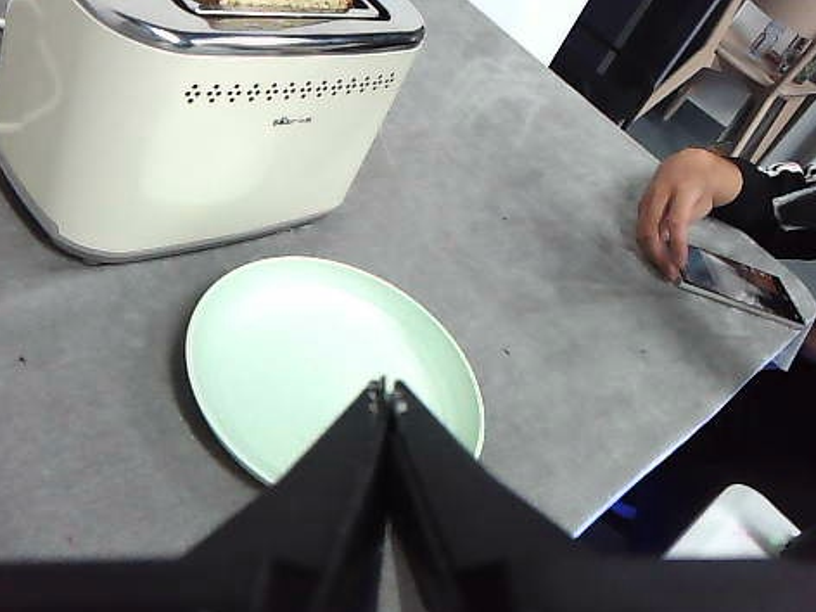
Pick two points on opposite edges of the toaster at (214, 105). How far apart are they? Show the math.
Actual size ≈ 24.6 cm
Edges: (0, 58), (371, 140)
Apparent size = √((371 - 0)² + (140 - 58)²) = 380 px
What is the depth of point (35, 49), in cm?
44.7
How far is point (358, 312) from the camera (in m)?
0.56
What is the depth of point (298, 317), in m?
0.54
